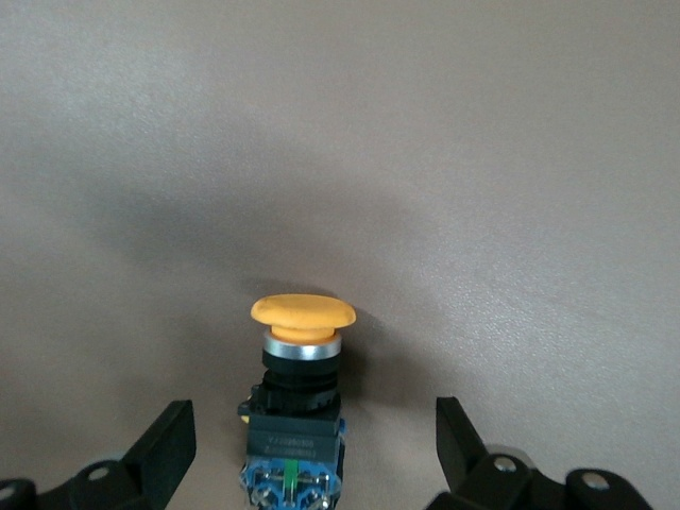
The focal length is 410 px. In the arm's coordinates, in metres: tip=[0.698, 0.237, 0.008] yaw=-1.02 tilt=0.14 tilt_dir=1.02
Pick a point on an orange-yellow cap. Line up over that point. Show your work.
Orange-yellow cap: pixel (303, 319)
Spot straight below the gripper: (315, 406)
Offset right in the image ≈ 0.000 m
Offset up in the image ≈ 0.038 m
Image right, in the arm's axes = (cos(yaw), sin(yaw)) = (cos(-1.02), sin(-1.02)) = (0.523, -0.852)
Image up, in the arm's axes = (-sin(yaw), cos(yaw)) = (0.852, 0.523)
Move = offset right × image right + offset up × image up = 0.000 × (0.523, -0.852) + 0.038 × (0.852, 0.523) = (0.032, 0.020) m
Goal = tip + move = (0.698, 0.237) + (0.032, 0.020) = (0.730, 0.257) m
Distance to move = √(0.032² + 0.020²) = 0.038 m
Lined up to begin with (within 0.02 m)? 0.038 ≥ 0.02, so no
